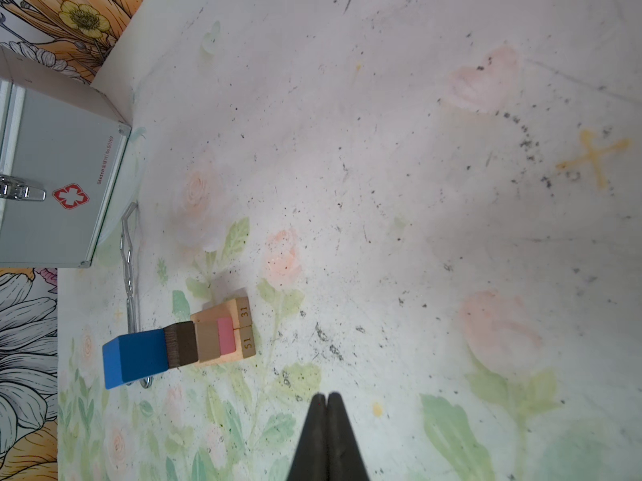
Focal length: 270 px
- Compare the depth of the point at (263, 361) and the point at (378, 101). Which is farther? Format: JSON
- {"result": "point at (263, 361)"}
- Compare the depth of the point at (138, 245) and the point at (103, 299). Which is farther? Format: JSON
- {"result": "point at (103, 299)"}
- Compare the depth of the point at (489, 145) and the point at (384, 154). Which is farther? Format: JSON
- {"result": "point at (384, 154)"}
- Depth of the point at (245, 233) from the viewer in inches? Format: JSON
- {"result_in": 10.2}
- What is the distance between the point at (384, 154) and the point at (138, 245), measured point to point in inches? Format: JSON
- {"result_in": 14.3}
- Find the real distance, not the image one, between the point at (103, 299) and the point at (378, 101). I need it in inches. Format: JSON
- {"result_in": 19.7}
